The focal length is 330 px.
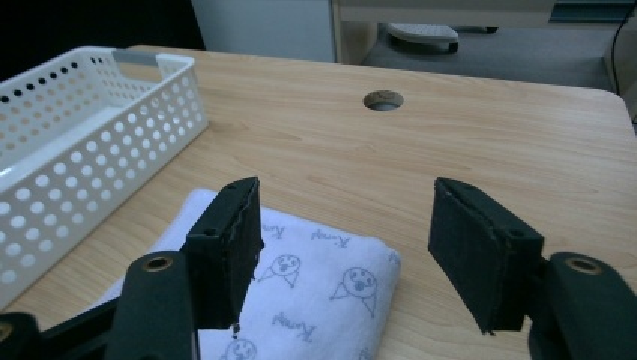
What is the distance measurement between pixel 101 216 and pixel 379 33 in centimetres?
199.2

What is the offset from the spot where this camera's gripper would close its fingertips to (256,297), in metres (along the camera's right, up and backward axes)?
(-0.047, -0.067, -0.091)

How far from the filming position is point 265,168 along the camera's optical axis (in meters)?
0.335

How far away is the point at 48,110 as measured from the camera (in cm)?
40.9

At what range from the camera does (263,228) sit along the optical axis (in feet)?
0.793

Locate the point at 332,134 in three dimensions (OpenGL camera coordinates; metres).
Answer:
(0.017, 0.051, -0.364)

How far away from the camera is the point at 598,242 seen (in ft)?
0.767

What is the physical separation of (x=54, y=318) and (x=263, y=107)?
298mm

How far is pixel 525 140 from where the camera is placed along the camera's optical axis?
321 millimetres

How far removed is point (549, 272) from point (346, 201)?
0.742 ft

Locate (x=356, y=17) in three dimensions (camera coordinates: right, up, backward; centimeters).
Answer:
(16.4, 68.7, -137.3)

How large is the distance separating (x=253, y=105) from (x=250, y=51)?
1.319 meters

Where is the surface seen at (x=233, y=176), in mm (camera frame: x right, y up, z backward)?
(-86, 3, -332)

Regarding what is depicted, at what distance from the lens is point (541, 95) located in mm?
373

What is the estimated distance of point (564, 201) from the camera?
0.263 meters

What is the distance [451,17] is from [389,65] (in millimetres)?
480

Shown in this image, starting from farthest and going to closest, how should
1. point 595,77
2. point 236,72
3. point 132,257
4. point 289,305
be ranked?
1. point 595,77
2. point 236,72
3. point 132,257
4. point 289,305

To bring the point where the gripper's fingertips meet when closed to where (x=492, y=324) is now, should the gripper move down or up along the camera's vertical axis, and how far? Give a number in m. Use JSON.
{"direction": "down", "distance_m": 0.025}

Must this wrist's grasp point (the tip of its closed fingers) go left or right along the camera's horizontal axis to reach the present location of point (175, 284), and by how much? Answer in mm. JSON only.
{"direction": "left", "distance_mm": 35}

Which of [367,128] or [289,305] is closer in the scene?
[289,305]

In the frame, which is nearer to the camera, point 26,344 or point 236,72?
point 26,344

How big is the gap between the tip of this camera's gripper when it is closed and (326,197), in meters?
0.184

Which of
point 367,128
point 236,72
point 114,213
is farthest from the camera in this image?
point 236,72

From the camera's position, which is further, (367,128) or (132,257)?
(367,128)

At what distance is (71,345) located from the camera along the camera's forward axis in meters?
0.058

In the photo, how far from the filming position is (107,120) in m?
0.280

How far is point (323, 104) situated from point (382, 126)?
8.8 cm
